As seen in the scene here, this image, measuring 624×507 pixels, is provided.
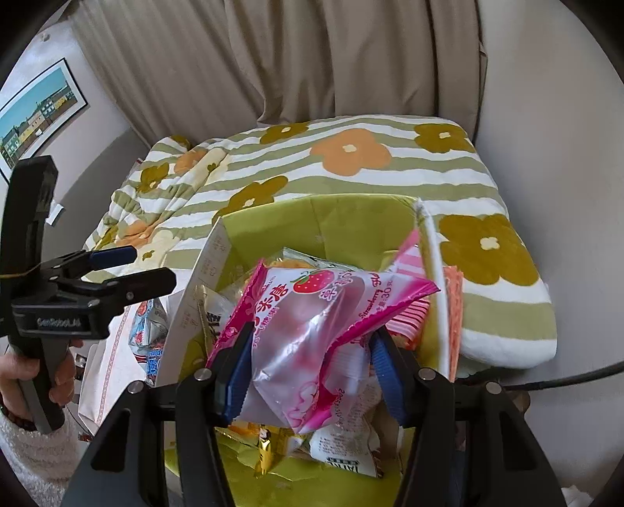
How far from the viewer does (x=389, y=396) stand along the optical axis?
7.5 centimetres

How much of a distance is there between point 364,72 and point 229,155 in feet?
2.62

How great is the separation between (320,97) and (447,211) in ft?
3.10

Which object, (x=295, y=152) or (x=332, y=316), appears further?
(x=295, y=152)

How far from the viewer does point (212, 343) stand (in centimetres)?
23.9

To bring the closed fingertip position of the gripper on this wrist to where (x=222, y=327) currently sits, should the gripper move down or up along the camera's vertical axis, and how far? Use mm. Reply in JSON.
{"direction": "down", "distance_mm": 27}

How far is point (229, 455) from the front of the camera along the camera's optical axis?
0.683 ft

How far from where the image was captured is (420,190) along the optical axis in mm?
635

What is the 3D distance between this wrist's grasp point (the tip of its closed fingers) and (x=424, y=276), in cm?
11.5

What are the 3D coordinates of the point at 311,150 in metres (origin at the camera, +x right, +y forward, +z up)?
(-0.007, 0.825, 0.434)

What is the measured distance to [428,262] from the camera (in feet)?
0.63

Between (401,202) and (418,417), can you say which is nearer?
(418,417)

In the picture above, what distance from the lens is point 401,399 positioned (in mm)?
66

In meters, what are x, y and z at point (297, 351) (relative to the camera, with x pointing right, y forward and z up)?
(-0.006, 0.087, -0.032)

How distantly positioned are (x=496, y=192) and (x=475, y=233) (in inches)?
10.00

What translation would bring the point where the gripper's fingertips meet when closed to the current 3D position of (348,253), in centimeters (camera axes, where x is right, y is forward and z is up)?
(4.6, 18.9, 5.4)

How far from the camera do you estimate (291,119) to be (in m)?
1.16

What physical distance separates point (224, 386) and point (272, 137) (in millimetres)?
1229

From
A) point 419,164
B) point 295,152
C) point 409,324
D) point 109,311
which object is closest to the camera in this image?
point 109,311

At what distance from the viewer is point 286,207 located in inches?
11.11

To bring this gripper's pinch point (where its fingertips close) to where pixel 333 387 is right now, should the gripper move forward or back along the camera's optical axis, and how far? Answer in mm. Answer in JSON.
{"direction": "back", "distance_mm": 31}

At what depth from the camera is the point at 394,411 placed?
69 mm

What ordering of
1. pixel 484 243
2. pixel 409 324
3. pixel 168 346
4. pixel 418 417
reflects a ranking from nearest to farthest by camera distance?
pixel 418 417, pixel 409 324, pixel 168 346, pixel 484 243

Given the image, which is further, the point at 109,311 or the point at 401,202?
the point at 401,202

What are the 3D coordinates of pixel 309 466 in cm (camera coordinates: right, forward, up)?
(-0.3, 20.0, -22.7)

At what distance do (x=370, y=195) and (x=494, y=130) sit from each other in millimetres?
1026

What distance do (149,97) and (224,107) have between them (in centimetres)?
57.1
